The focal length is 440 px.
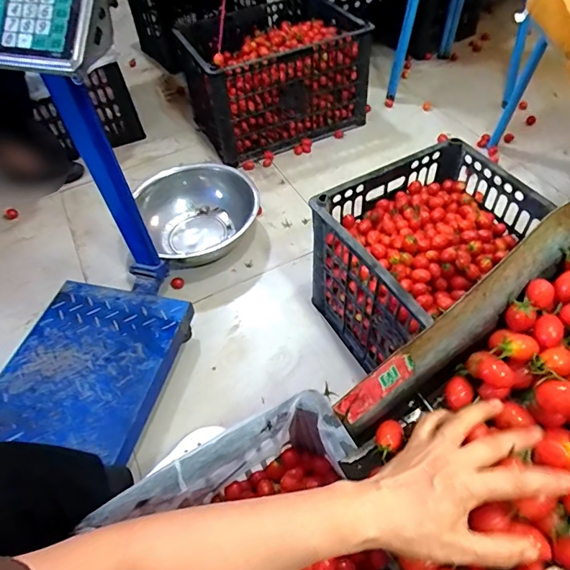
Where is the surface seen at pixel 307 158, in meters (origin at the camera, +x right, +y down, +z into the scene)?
(0.067, -0.373, 1.299)

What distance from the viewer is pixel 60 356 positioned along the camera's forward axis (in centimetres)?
80.1

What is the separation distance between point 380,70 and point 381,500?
5.258 ft

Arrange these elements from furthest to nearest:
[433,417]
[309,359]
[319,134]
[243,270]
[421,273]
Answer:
[319,134] > [243,270] > [309,359] > [421,273] > [433,417]

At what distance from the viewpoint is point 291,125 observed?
1262mm

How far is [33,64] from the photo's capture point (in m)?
0.502

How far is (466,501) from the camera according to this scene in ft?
1.067

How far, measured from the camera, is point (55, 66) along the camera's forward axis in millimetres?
507

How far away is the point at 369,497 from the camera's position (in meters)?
0.337

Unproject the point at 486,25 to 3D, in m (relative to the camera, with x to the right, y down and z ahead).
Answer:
(0.776, -1.000, 1.698)

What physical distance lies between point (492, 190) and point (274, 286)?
0.483 m

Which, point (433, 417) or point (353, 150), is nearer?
point (433, 417)

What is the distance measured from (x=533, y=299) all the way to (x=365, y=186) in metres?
0.457

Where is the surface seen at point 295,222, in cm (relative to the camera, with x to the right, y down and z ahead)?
(2.7, -16.3, 114.3)

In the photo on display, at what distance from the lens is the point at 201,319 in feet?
3.123

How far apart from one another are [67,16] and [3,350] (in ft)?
2.292

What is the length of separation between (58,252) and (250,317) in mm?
490

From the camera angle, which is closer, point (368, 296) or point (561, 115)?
point (368, 296)

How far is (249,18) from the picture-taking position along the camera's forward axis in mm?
1576

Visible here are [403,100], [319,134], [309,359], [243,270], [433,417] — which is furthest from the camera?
[403,100]

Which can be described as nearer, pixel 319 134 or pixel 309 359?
pixel 309 359

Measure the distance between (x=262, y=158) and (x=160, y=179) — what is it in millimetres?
307

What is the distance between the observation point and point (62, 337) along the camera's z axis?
83.1cm
